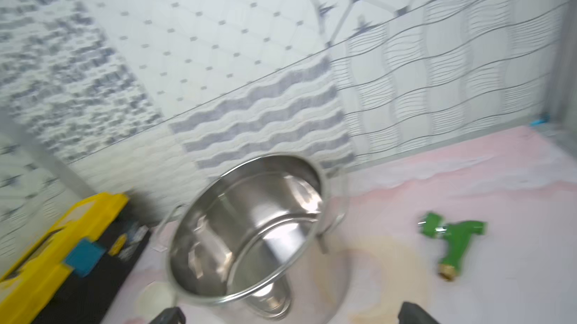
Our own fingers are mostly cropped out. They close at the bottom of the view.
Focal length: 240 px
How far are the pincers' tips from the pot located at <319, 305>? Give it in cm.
approximately 25.9 cm
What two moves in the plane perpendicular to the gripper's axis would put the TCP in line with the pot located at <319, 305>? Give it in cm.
4.1 cm to the right, 20.0 cm down
